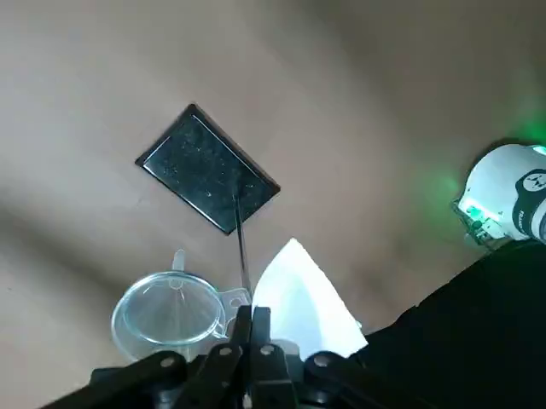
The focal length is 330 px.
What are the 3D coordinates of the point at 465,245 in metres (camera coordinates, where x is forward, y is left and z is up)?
(0.746, -0.435, -0.091)

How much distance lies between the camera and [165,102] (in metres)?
0.49

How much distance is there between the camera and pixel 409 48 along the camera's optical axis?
0.52 m

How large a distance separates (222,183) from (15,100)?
31.0 cm

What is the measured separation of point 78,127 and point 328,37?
0.40 meters

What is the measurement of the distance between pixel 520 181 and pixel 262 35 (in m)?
0.49

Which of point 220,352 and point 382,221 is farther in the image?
point 382,221

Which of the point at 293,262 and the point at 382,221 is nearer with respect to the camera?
the point at 293,262

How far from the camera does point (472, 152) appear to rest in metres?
0.63

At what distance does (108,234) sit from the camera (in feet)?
1.90

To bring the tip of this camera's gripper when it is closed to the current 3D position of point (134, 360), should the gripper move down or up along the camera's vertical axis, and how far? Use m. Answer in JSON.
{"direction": "down", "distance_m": 0.074}

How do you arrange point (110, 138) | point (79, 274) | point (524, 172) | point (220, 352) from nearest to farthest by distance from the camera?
point (220, 352) < point (110, 138) < point (524, 172) < point (79, 274)

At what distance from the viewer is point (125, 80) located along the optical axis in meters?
0.47

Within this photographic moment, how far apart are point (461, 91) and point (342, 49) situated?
0.761 ft

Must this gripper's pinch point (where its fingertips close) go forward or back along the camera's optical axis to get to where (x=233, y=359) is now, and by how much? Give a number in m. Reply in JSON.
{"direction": "back", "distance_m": 0.052}

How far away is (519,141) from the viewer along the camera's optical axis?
619mm

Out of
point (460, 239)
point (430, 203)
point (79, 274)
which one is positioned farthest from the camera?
point (460, 239)

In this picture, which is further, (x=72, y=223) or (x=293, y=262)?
(x=72, y=223)

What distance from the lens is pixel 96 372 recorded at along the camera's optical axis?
0.18 meters

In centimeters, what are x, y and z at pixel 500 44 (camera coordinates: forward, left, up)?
(53.8, -37.1, 26.5)

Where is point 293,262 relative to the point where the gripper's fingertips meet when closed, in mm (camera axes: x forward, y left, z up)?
(11, -18, 26)

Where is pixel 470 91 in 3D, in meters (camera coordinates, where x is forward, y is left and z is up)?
(0.569, -0.341, 0.199)

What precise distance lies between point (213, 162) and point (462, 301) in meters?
0.63

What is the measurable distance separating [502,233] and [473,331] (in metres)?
0.23

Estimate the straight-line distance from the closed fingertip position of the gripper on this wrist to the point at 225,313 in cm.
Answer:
13.9

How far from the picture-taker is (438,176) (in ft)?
2.11

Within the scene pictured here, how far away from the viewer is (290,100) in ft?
1.72
